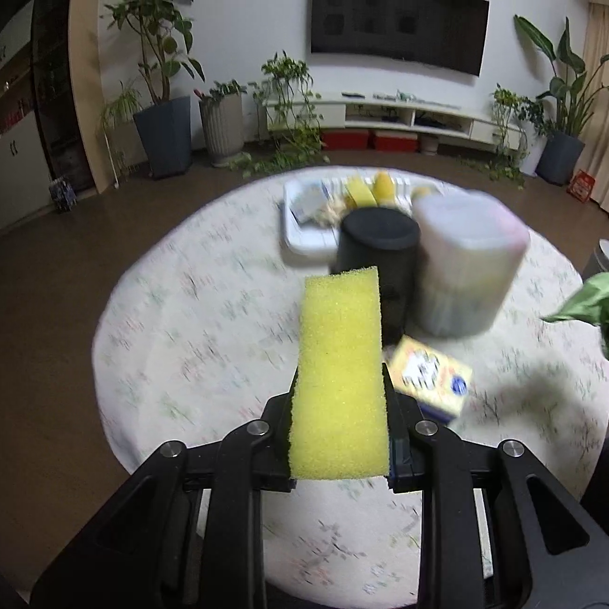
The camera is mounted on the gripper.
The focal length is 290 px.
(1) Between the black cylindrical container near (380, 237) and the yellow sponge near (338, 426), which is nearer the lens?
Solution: yellow sponge
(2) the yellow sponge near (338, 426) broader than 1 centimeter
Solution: yes
